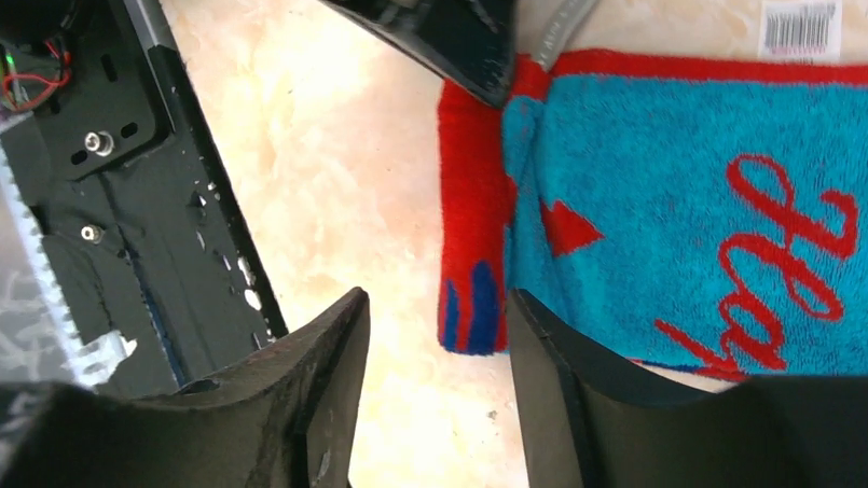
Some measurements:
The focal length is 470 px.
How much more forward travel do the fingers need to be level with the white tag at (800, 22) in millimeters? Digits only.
109
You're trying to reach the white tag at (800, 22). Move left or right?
right
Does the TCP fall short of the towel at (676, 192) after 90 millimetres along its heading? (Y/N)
N
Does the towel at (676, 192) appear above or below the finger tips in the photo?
above
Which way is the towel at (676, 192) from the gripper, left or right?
right
